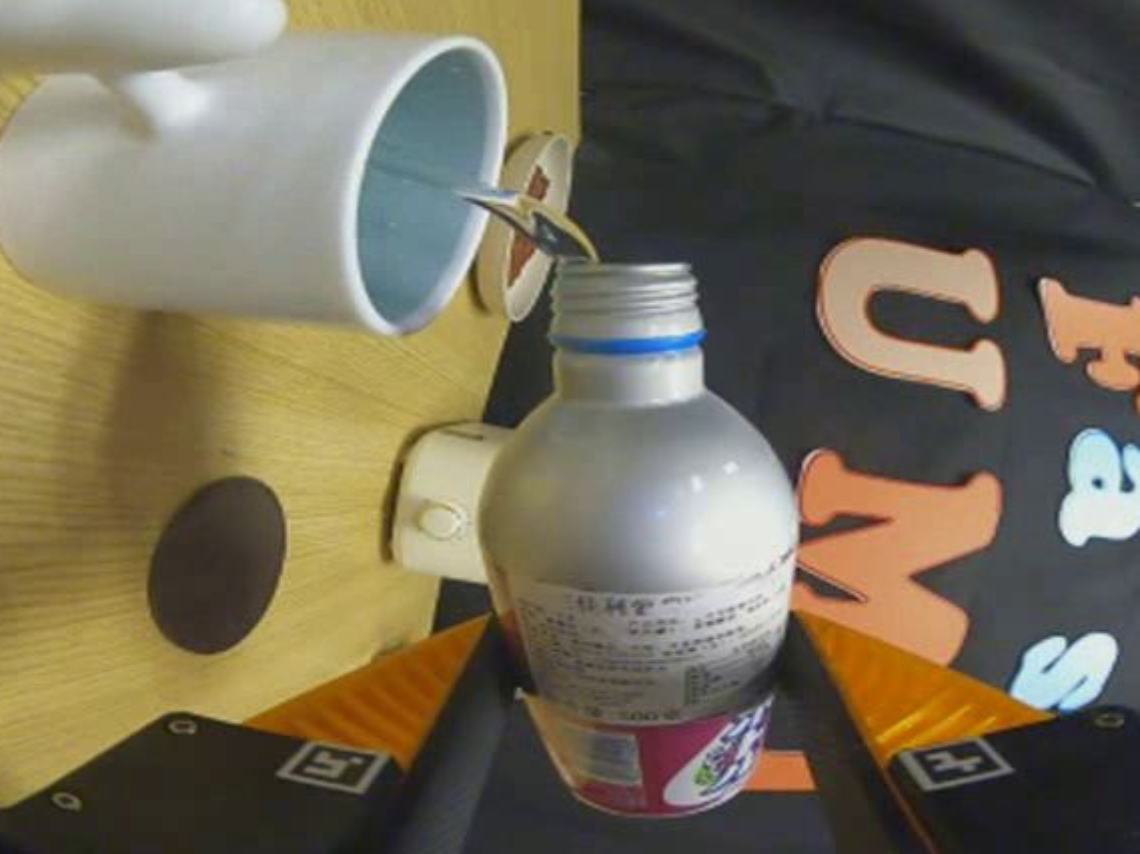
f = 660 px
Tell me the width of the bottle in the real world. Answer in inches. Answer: 2.3 inches
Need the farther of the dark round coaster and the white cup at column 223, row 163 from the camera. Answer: the dark round coaster
